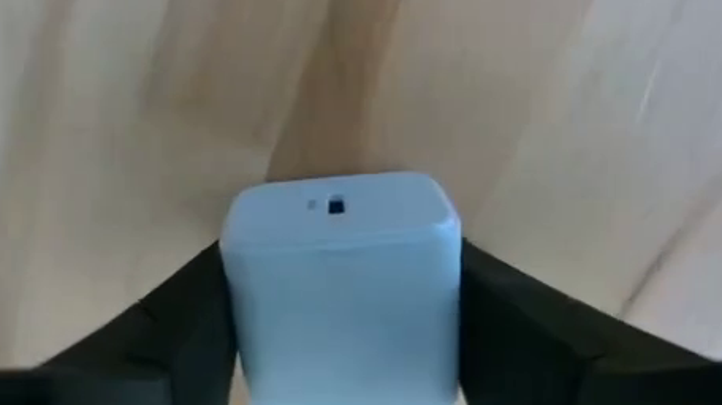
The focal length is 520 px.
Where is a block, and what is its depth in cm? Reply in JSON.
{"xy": [341, 310], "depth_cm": 8.1}
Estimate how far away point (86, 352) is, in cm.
6.1
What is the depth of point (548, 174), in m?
0.098
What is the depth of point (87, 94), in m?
0.096
